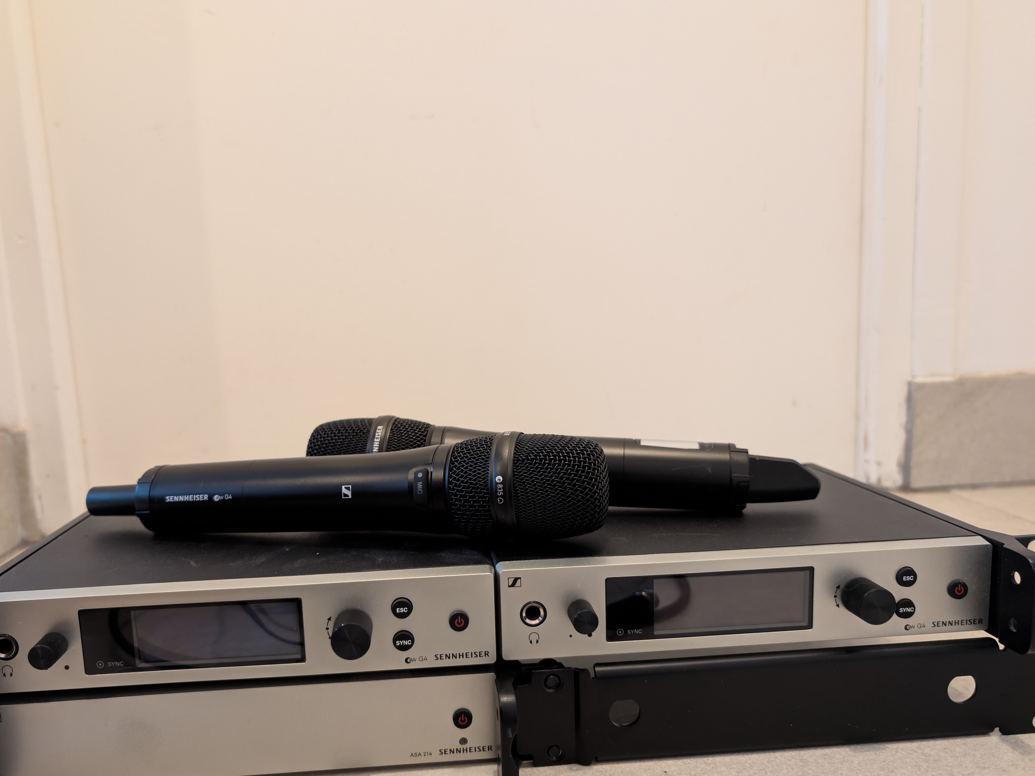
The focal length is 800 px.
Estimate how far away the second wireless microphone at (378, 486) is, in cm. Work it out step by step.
Edge pixels: (89, 489), (609, 489)
Actual span across the line of sight: about 24.2 cm
Apparent span = 609 - 89 = 520 px
Depth = focal length * actual span / apparent span = 800 * 24.2 / 520 = 37.2 cm
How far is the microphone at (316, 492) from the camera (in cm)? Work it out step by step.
Edge pixels: (92, 489), (608, 489)
Actual span across the line of sight: about 24.1 cm
Apparent span = 608 - 92 = 516 px
Depth = focal length * actual span / apparent span = 800 * 24.1 / 516 = 37.4 cm
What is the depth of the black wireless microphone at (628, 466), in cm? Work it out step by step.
Edge pixels: (306, 446), (820, 485)
Actual span across the line of sight: about 26.3 cm
Apparent span = sqrt((820 - 306)^2 + (485 - 446)^2) = 515 px
Depth = focal length * actual span / apparent span = 800 * 26.3 / 515 = 40.9 cm
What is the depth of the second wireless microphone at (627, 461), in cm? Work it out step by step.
Edge pixels: (308, 445), (818, 487)
Actual span across the line of sight: about 26.1 cm
Apparent span = sqrt((818 - 308)^2 + (487 - 445)^2) = 512 px
Depth = focal length * actual span / apparent span = 800 * 26.1 / 512 = 40.8 cm
